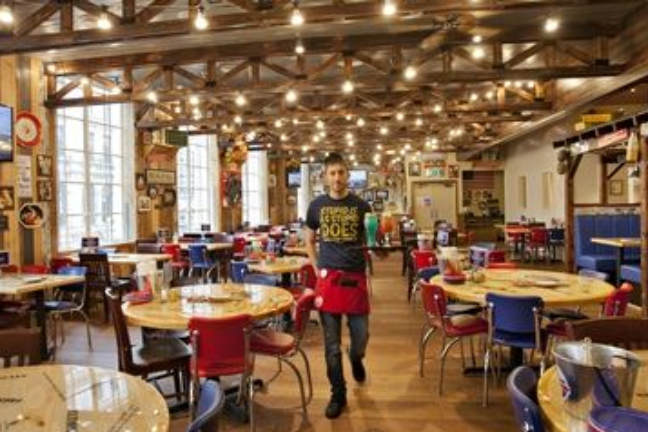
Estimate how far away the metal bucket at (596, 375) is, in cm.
149.6
